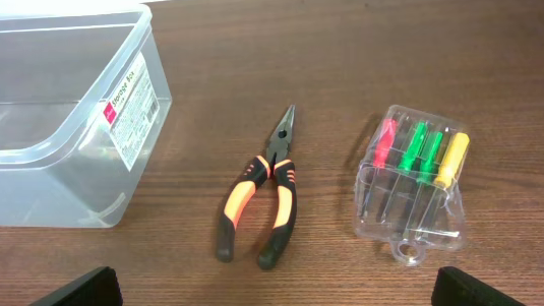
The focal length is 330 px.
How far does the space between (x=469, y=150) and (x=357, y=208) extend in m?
0.116

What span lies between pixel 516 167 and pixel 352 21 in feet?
0.927

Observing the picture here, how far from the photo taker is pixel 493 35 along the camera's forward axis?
39.9cm

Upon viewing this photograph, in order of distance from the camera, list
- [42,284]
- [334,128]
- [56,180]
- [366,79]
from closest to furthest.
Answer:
[56,180], [42,284], [334,128], [366,79]

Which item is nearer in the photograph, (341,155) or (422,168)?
(422,168)

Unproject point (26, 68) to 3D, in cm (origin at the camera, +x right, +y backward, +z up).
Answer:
(-26.6, -35.8, 9.2)

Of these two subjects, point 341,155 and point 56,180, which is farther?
point 341,155

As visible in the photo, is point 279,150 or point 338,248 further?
point 279,150

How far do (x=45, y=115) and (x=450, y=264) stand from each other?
1.403ft

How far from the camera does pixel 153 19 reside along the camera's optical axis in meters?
0.523

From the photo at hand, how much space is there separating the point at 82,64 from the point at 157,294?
258mm

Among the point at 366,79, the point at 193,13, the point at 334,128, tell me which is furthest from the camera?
the point at 193,13

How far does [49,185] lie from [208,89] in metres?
0.205

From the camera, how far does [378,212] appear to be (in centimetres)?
24.9

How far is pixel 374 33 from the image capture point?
42.9cm

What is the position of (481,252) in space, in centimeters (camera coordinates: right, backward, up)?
(14.2, -22.0, -6.8)

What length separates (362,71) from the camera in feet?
1.227

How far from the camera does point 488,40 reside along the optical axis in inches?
15.42

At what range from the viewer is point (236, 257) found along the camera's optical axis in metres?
0.236

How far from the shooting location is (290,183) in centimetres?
25.6

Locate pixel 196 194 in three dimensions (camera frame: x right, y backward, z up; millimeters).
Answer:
(-63, -278, -35)

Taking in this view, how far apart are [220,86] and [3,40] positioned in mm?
221

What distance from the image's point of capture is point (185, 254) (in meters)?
0.241
